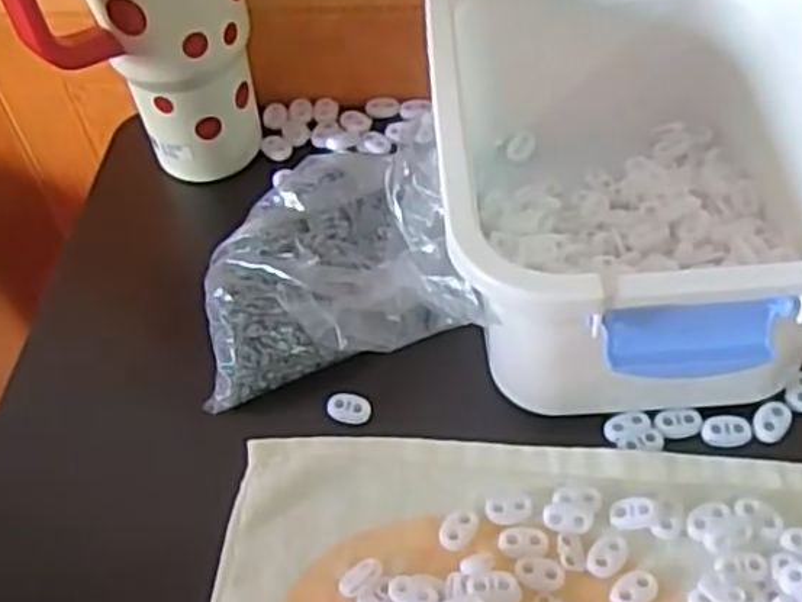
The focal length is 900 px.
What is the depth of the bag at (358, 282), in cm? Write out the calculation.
Endpoints: (205, 405), (478, 309)
True span ≈ 15.2 cm
Span in pixels = √((478 - 205)² + (405 - 309)²) = 289 px
Depth = focal length × true span / span in pixels = 900 × 15.2 / 289 = 47.3 cm
